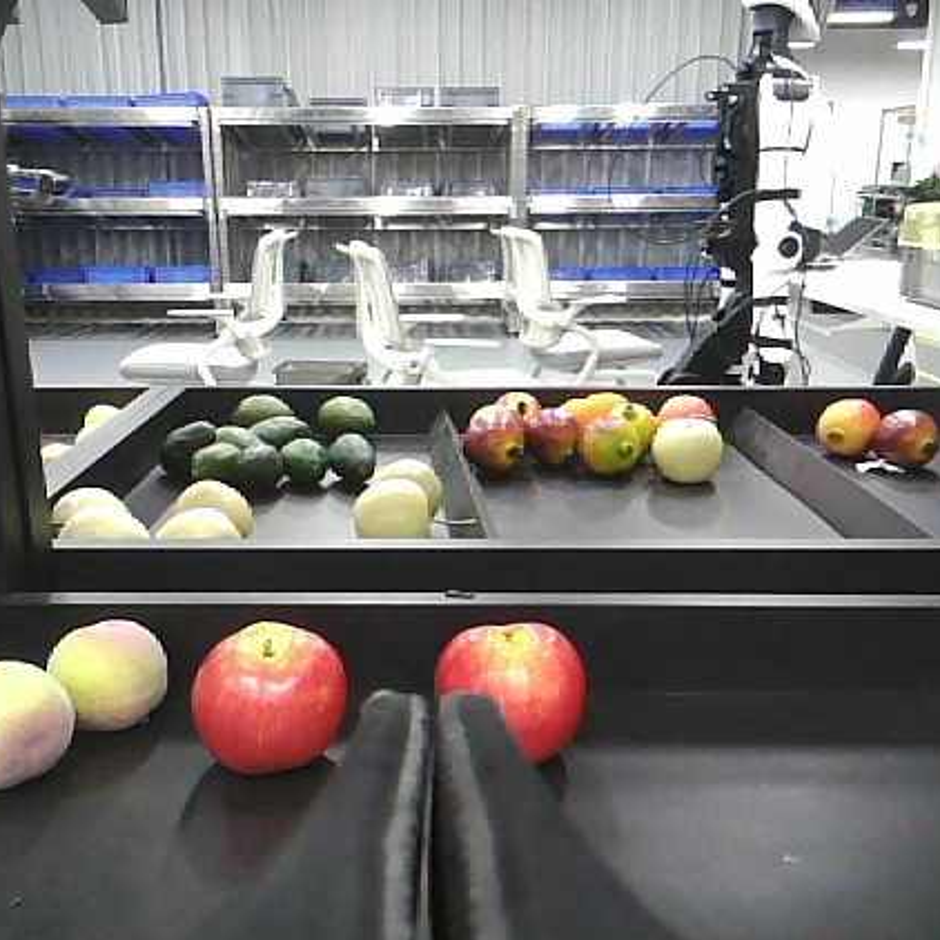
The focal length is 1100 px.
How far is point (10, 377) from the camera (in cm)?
83.3
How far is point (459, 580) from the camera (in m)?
0.910
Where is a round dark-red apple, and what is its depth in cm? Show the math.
Position in the image: (526, 667)
Edges: (459, 632), (579, 720)
Size in the image = √((579 − 459)² + (720 − 632)²) = 149 px
Actual size ≈ 9.5 cm
Distance from the camera = focal length × actual size / size in the image = 1100 × 9.5 / 149 = 70.1 cm
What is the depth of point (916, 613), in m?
0.793
